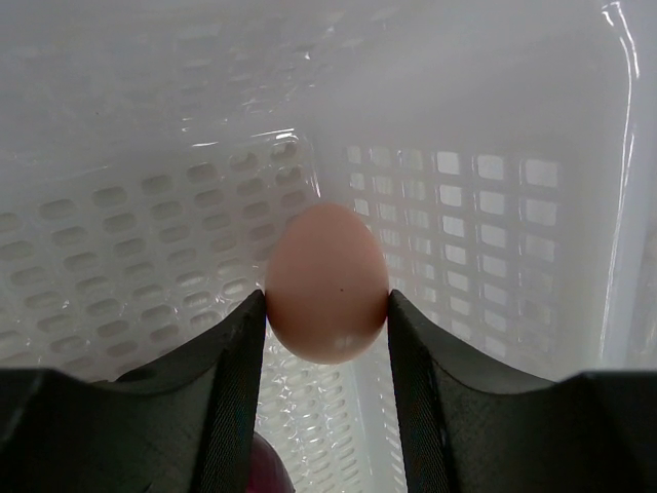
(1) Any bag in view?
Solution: Nope.
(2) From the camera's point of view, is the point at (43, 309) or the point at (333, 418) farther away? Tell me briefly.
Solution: I think the point at (333, 418).
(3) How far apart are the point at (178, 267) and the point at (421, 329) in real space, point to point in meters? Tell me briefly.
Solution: Straight line: 0.093 m.
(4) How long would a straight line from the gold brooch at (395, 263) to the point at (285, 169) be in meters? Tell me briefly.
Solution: I can't see the gold brooch here.
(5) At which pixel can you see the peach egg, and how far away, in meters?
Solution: (326, 282), 0.129 m
